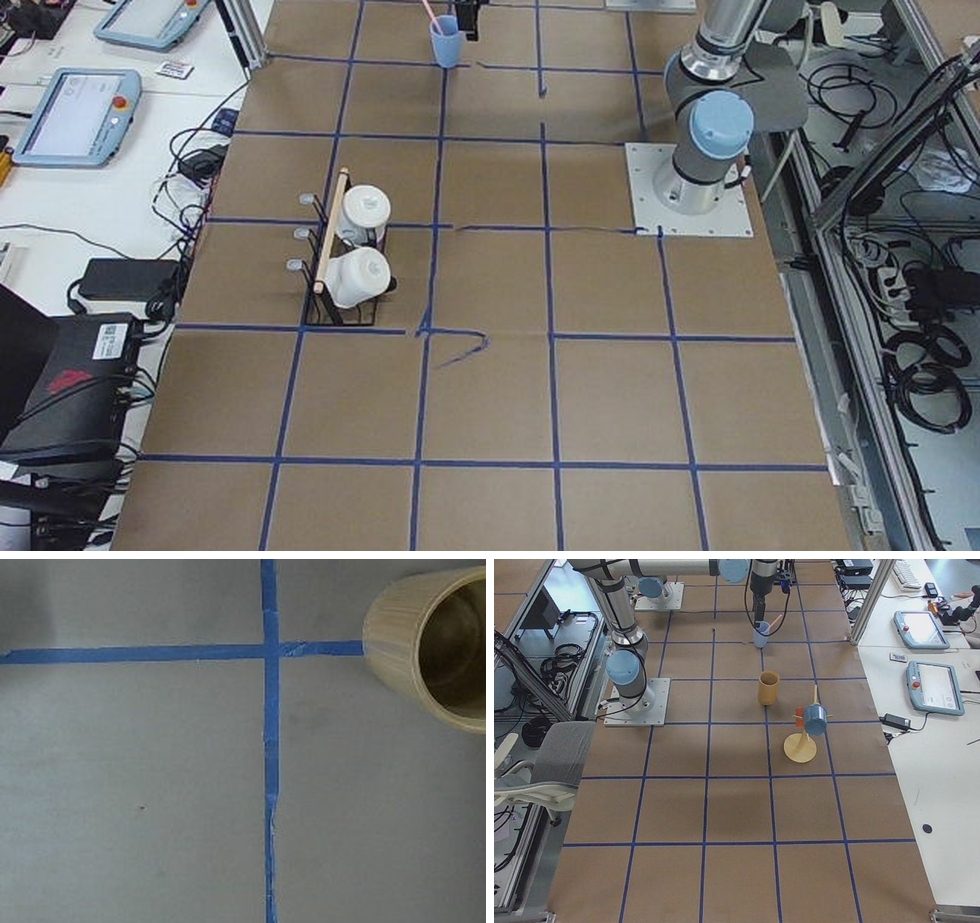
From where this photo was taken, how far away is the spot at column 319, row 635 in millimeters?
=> around 439 millimetres
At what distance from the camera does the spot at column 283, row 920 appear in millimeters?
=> around 485 millimetres
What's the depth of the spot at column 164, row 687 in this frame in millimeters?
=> around 447 millimetres
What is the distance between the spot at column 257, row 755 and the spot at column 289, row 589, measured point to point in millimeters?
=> around 116 millimetres
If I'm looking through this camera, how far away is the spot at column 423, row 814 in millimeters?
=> around 467 millimetres
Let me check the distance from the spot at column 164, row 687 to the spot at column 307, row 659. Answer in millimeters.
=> around 99 millimetres
